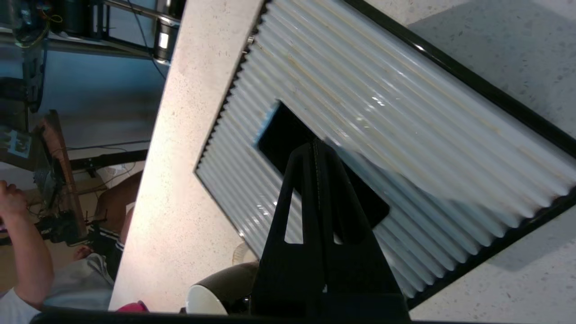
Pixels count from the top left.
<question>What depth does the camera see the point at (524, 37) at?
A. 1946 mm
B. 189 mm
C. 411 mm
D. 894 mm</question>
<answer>B</answer>
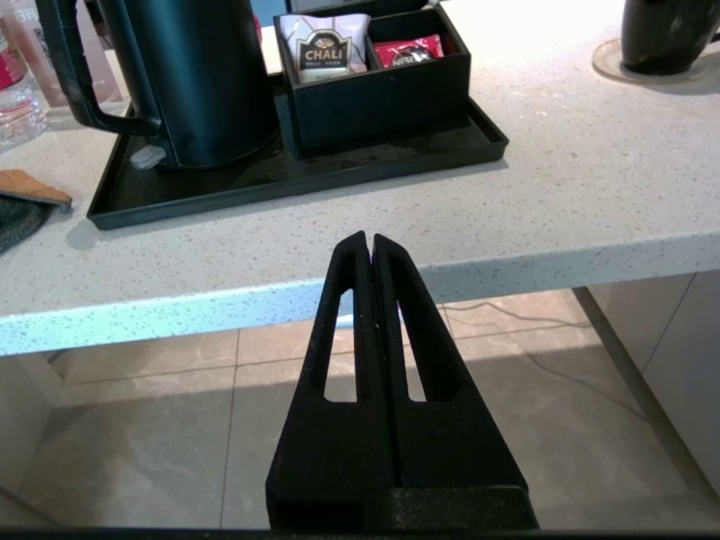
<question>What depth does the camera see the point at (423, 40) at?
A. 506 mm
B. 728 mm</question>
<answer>A</answer>
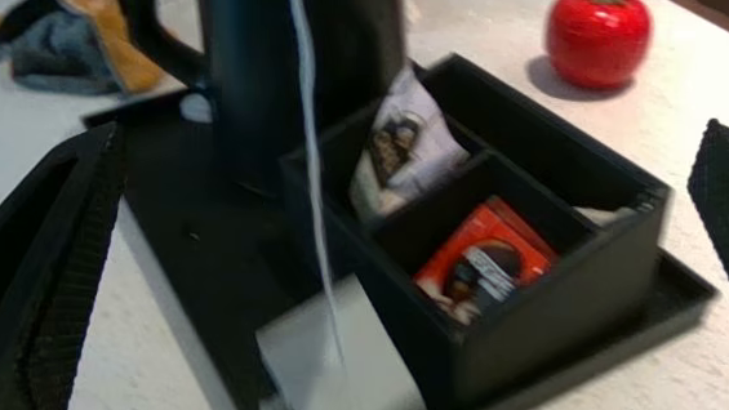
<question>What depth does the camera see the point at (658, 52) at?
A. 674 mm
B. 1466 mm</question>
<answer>A</answer>
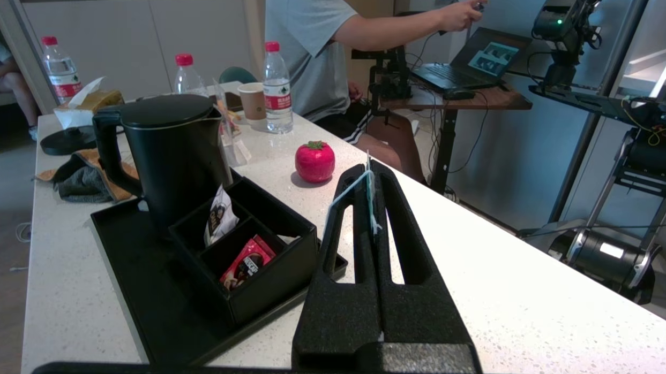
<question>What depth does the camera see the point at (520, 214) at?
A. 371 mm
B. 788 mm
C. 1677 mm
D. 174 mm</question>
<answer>C</answer>
